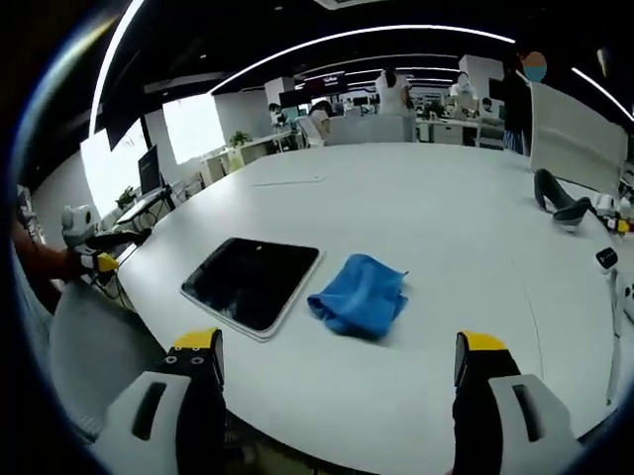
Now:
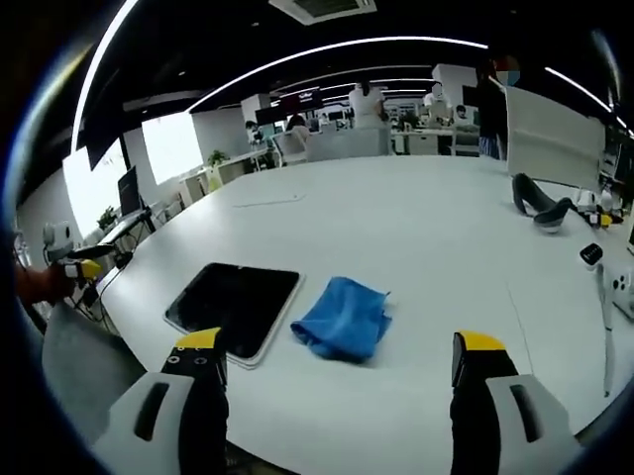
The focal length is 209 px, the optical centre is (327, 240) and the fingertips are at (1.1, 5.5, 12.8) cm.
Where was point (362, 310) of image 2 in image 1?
[378, 288]
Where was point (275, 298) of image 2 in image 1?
[294, 272]
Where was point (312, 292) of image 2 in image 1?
[331, 268]
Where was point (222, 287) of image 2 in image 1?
[241, 261]
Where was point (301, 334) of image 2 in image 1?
[317, 309]
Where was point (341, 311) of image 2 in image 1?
[357, 289]
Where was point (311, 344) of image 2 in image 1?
[326, 319]
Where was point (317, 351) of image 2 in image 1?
[331, 326]
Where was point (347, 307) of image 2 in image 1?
[363, 285]
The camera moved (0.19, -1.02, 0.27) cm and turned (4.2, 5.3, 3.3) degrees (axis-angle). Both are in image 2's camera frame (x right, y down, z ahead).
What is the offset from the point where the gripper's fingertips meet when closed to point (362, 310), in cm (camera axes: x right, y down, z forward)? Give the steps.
Same point in image 1: (378, 288)
Lens distortion: small
With the camera's turn undone = (378, 288) rotated by (-4.2, -5.3, -3.3) degrees = (362, 301)
Parallax in y = 301 − 310 = -9 px, too small to triangulate
Depth by eye ≈ 21.9 cm
Right of the camera ≈ 3.8 cm
Down from the camera ≈ 7.7 cm
From the fingertips = (right, down, depth) − fingertips = (3.8, 7.7, 21.9) − (1.1, 5.5, 12.8) = (2.7, 2.2, 9.1) cm
Between the fingers? no
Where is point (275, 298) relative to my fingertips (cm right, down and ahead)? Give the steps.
Same point in image 1: (294, 272)
Lens distortion: small
With the camera's turn undone = (294, 272) rotated by (-4.2, -5.3, -3.3) degrees = (276, 291)
Parallax in y = 291 − 298 = -7 px, too small to triangulate
Depth by eye ≈ 27.8 cm
Right of the camera ≈ -7.2 cm
Down from the camera ≈ 8.1 cm
From the fingertips = (right, down, depth) − fingertips = (-7.2, 8.1, 27.8) − (1.1, 5.5, 12.8) = (-8.3, 2.6, 15.0) cm
Between the fingers? no
